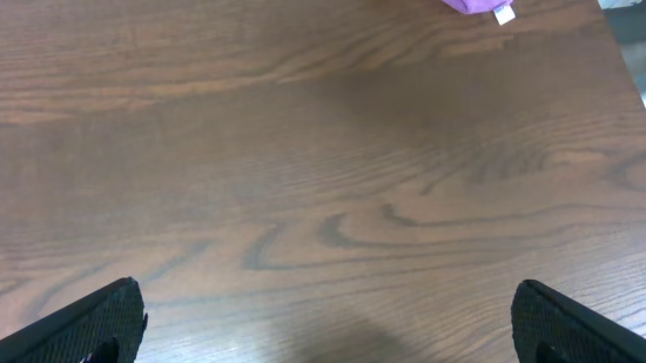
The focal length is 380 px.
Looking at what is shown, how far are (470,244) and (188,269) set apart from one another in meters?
0.33

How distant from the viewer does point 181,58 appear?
0.48m

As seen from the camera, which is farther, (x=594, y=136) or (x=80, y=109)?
(x=594, y=136)

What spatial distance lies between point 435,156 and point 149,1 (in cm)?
42.3

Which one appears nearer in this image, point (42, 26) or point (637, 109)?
point (42, 26)

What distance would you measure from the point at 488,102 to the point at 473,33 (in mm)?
105

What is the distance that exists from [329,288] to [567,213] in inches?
12.48

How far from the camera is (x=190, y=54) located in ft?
1.57

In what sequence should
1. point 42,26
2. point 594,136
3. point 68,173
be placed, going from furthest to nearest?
point 594,136 > point 42,26 > point 68,173

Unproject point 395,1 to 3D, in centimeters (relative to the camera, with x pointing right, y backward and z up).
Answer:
(10.1, -52.5, 25.2)

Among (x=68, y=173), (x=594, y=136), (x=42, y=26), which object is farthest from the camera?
(x=594, y=136)

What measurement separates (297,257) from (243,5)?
33.8 cm

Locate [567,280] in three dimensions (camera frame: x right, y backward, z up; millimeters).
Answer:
(298, -464, -120)

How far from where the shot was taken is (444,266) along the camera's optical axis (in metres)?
0.45

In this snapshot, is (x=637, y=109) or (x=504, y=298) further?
(x=637, y=109)

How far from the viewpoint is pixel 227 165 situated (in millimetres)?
455

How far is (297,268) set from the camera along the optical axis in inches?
17.24

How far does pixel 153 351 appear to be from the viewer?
1.334 ft

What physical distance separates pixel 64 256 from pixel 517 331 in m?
0.47

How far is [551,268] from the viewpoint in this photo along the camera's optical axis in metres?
0.47

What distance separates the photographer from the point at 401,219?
0.46 m

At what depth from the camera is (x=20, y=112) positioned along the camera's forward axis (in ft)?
1.46

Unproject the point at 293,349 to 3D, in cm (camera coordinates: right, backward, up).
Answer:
(-3.3, -42.0, -18.3)
